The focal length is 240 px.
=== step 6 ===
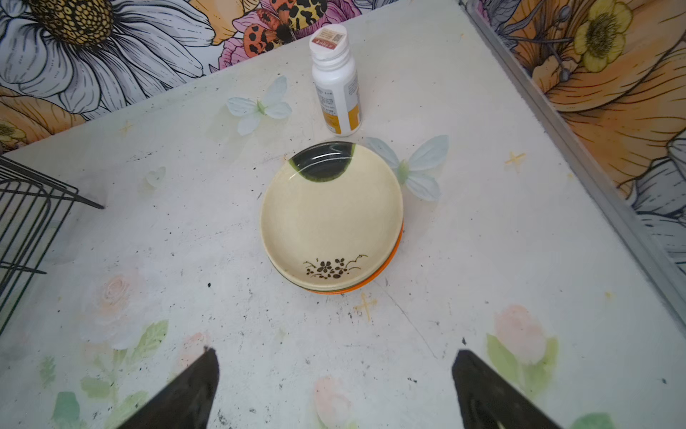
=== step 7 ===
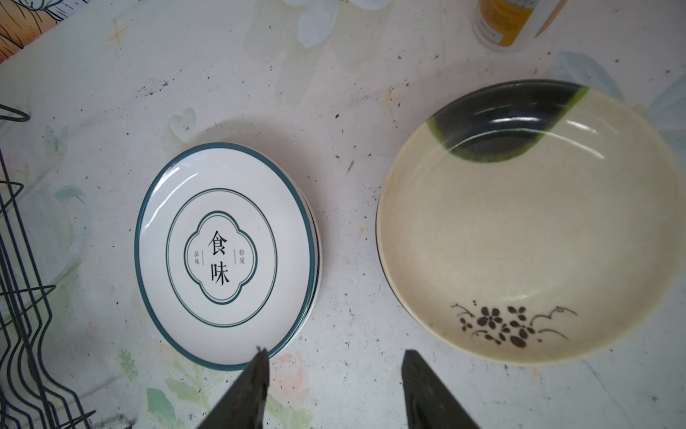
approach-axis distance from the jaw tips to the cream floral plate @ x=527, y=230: 0.069 meters.
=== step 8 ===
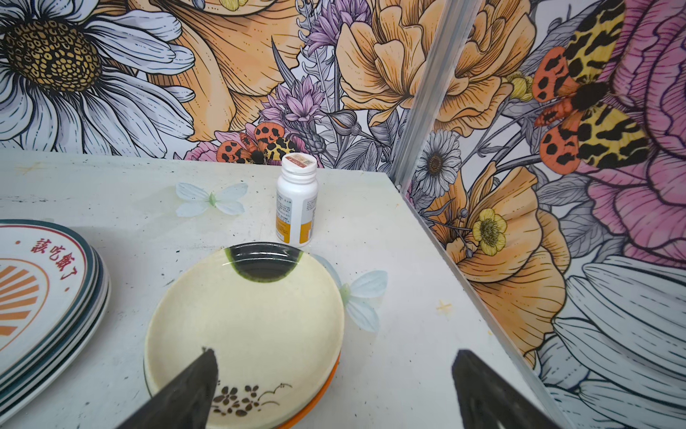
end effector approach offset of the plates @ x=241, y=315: 0.096 meters.
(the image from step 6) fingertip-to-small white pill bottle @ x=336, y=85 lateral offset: Right 0.004 meters.
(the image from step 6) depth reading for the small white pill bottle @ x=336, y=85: 0.255 meters.
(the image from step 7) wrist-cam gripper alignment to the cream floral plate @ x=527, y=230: Right 0.121 meters; up 0.019 meters.
